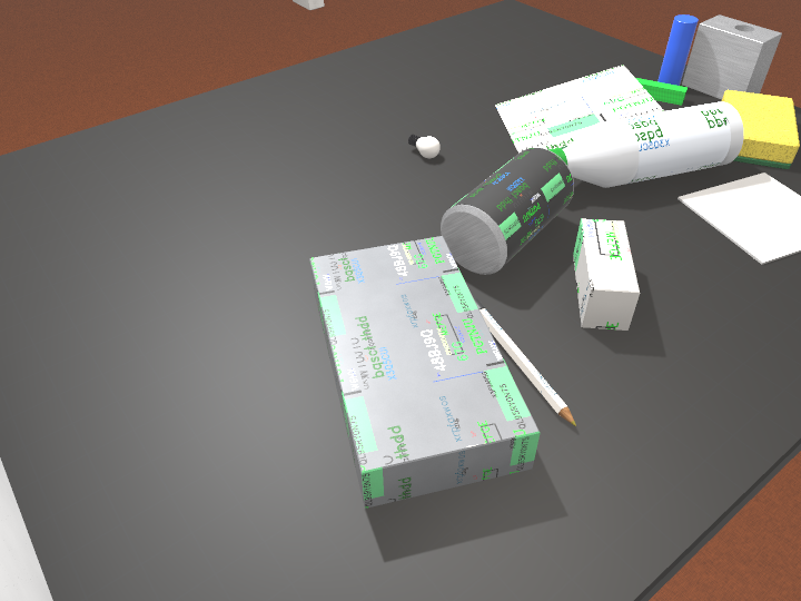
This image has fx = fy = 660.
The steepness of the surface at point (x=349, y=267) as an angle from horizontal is 0 degrees.
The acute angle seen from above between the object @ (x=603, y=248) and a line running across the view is 83 degrees.
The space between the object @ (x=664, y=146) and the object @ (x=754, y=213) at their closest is 2.0 cm.
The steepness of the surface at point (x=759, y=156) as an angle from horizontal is 88 degrees.
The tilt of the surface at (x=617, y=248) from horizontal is 0 degrees.
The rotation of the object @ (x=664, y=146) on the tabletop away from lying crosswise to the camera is 17 degrees.
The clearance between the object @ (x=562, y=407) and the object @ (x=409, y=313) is 0.8 cm.
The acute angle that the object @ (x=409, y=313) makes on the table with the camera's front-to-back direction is 13 degrees.
